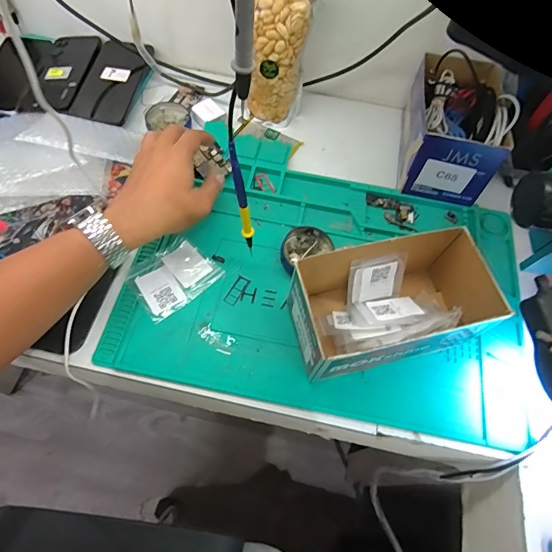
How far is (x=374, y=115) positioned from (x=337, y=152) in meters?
0.097

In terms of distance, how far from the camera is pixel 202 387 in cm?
40.2

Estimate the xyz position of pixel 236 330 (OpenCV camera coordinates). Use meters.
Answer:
(-0.043, 0.059, 0.429)

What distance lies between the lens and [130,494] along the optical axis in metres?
1.009

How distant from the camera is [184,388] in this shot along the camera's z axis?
0.400 m

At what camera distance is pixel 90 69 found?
57.3cm

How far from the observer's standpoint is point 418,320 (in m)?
0.398

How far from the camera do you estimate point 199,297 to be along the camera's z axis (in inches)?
17.39

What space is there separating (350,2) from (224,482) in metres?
1.077

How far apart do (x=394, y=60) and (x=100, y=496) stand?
116.3 centimetres

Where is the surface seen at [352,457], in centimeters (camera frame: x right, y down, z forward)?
(21.0, 49.5, 107.2)

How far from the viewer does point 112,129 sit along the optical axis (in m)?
0.518

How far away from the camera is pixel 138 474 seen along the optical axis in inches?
40.71

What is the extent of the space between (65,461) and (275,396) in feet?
3.091

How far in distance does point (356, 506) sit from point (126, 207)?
1.008m

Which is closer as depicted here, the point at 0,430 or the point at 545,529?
the point at 545,529

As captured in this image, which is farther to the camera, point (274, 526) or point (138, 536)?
point (274, 526)

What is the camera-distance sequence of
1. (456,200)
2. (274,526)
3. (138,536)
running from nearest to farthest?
(138,536) < (456,200) < (274,526)

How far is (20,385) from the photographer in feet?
3.637

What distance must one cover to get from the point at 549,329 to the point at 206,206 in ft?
1.106

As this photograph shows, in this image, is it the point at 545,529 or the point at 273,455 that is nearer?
the point at 545,529

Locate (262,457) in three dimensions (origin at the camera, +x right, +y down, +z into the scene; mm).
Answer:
(-37, 494, 1066)

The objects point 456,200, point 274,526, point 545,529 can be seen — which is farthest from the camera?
point 274,526
